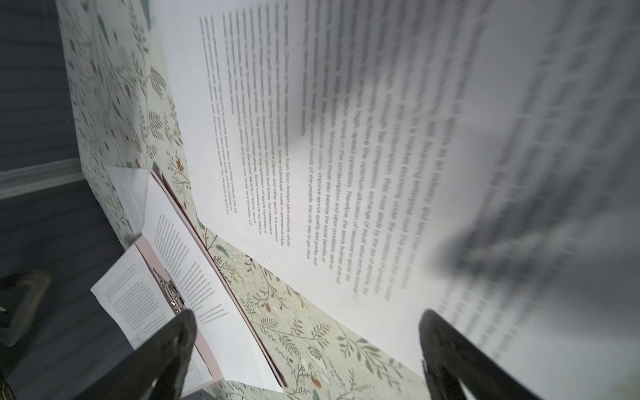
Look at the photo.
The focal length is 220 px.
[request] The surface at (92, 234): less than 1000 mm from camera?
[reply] Yes
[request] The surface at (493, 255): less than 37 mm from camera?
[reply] No
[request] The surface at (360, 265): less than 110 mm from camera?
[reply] No
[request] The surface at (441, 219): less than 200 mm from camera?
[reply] Yes
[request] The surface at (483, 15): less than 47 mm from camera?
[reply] No
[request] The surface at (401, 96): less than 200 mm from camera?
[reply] Yes
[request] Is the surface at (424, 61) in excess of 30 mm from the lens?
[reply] Yes
